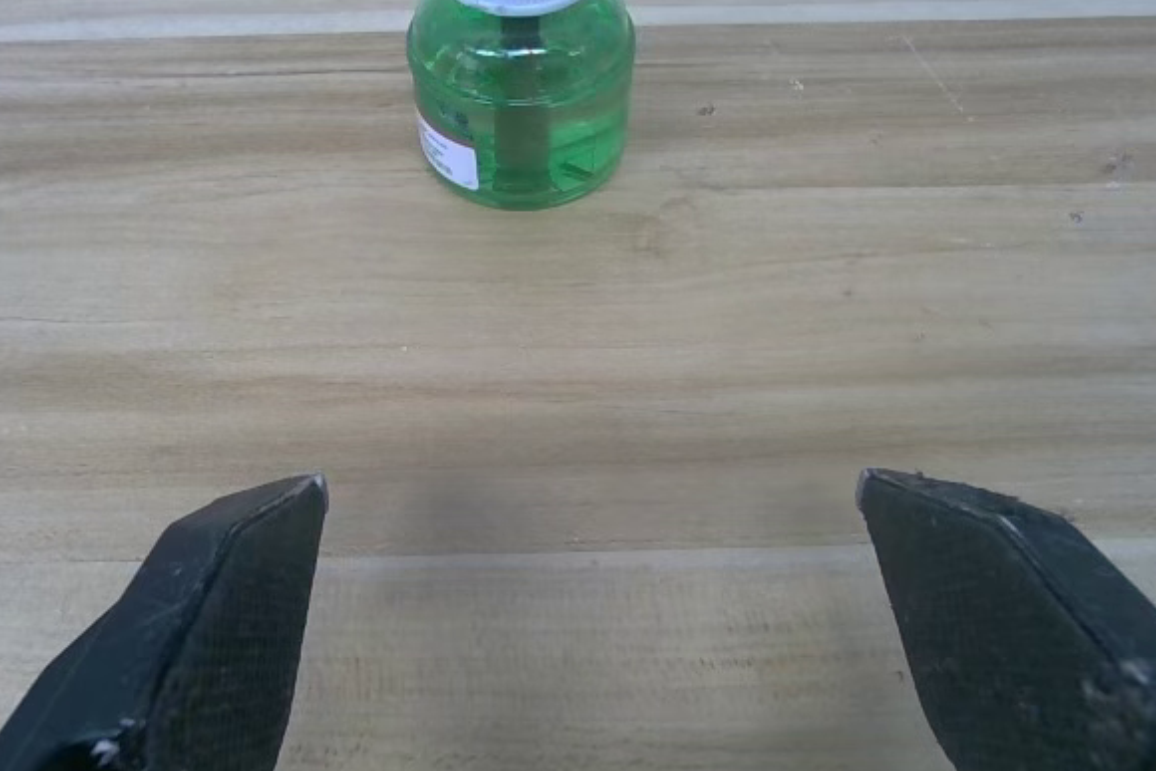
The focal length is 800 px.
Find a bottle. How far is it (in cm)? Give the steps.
Location: (523, 78)
Edge pixels: (413, 83), (630, 83)
Span in the image = 630 - 413 = 217 px
Real span: about 4.0 cm
Depth = focal length * real span / span in the image = 800 * 4.0 / 217 = 14.7 cm
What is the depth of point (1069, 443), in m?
0.130
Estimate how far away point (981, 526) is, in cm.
7.5
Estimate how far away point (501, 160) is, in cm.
15.0
